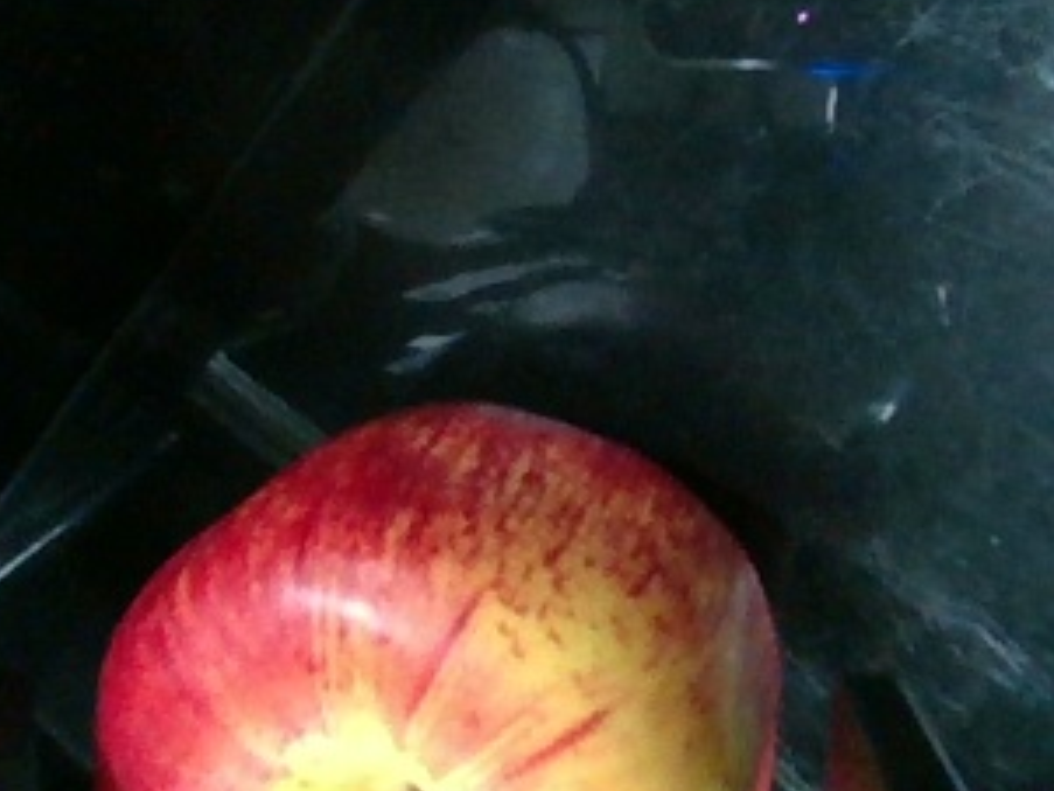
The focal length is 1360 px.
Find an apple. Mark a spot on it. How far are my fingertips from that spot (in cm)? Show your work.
Where the fingertips would meet: pixel (430, 751), depth ≈ 16.4 cm
Apple: pixel (439, 712), depth ≈ 12.2 cm
Forward = object depth − fingertip depth = 12.2 − 16.4 = -4.2 cm
Right of the fingertips ≈ 0.3 cm
Down from the fingertips ≈ -2.0 cm
Distance = √(forward² + right² + down²) = √((-4.2)² + 0.3² + (-2.0)²) = 4.7 cm
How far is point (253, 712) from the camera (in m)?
0.128
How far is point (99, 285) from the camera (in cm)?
18.3
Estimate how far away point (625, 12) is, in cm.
17.6
